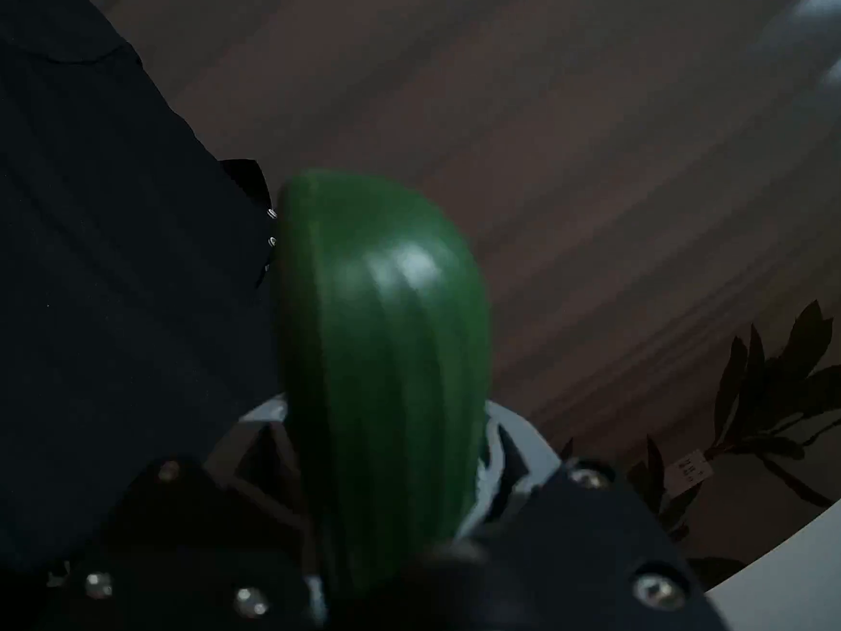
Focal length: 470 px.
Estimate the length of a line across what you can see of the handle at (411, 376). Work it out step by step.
Physical span ≈ 3.4 cm
Edge pixels: (284, 392), (491, 367)
Apparent span = √((491 - 284)² + (392 - 367)²) = 209 px
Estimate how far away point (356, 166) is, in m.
1.028
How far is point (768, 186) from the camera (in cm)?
112.0
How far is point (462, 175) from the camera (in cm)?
106.2
